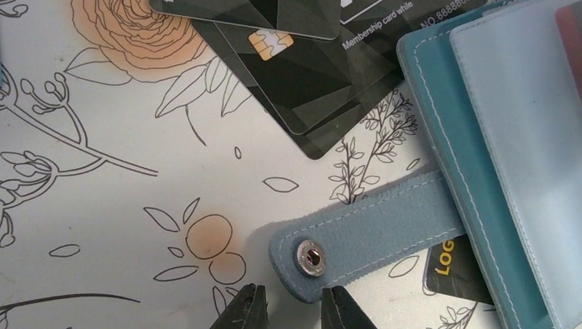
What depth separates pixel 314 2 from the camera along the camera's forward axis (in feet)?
0.35

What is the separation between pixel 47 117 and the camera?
9.0 centimetres

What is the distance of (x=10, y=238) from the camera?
0.280ft

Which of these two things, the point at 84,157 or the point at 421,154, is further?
the point at 421,154

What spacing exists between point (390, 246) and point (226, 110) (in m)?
0.06

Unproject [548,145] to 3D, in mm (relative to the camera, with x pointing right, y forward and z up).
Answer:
(75, 105, 6)

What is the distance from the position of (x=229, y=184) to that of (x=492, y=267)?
3.05 inches

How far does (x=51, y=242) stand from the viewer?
87mm

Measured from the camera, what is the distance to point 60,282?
0.285 ft

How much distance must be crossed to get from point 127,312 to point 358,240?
0.06 meters

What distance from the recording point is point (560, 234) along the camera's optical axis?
0.10m

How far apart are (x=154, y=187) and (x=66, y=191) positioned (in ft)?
0.07

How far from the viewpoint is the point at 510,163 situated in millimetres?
101

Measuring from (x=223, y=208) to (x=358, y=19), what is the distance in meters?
0.07

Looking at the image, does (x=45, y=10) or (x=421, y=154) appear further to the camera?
(x=421, y=154)

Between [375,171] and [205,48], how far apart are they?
6.1cm

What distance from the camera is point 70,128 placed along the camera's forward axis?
91 mm

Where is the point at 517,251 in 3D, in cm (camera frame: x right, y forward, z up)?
(6.5, 10.2, -2.5)

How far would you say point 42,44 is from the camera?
91 millimetres

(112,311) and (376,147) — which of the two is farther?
(376,147)

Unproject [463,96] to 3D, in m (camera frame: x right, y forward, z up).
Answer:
(0.048, 0.101, 0.019)
